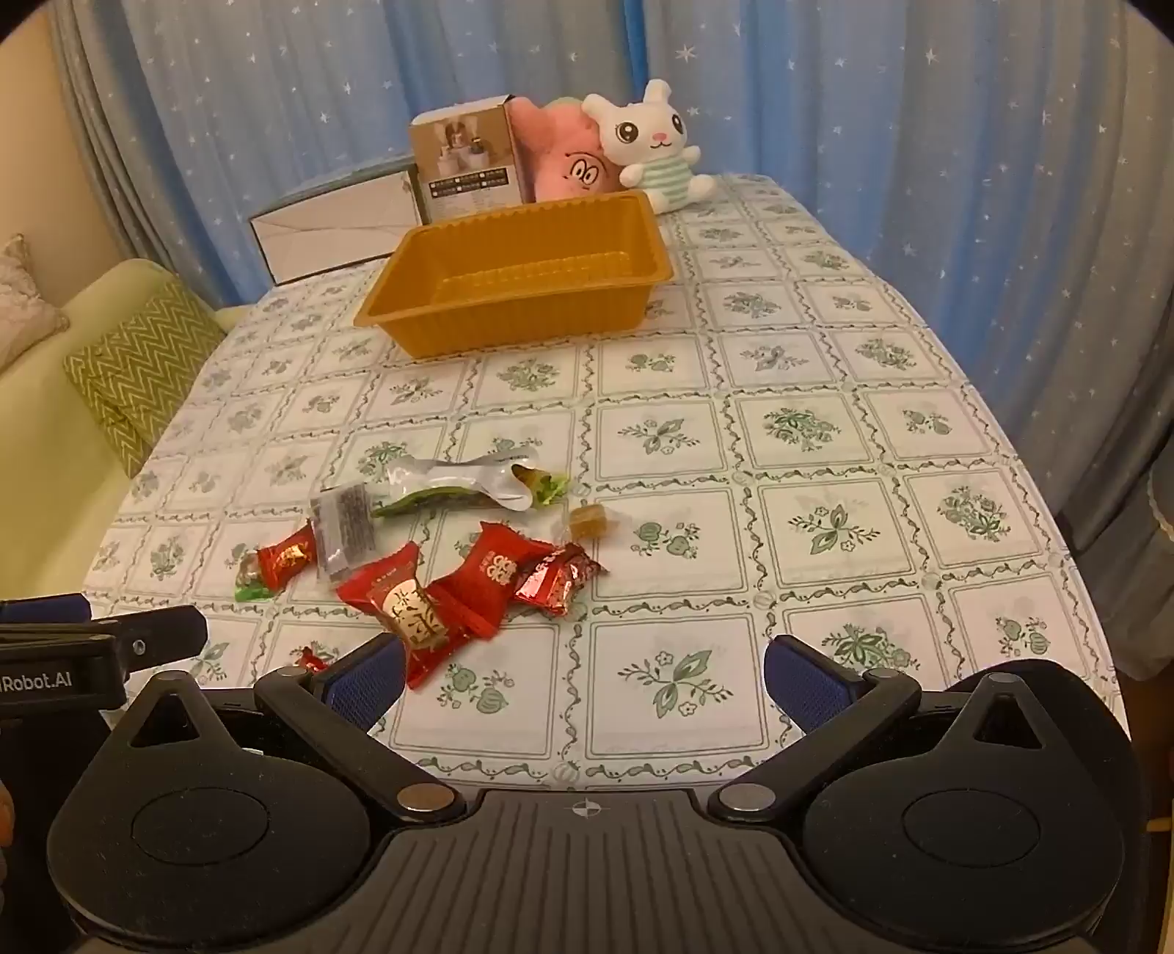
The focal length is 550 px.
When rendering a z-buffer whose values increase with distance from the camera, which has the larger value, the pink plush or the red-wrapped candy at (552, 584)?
The pink plush
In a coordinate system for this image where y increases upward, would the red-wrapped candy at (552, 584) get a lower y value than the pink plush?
Yes
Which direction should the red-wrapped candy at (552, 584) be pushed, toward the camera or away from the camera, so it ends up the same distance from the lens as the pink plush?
Away from the camera
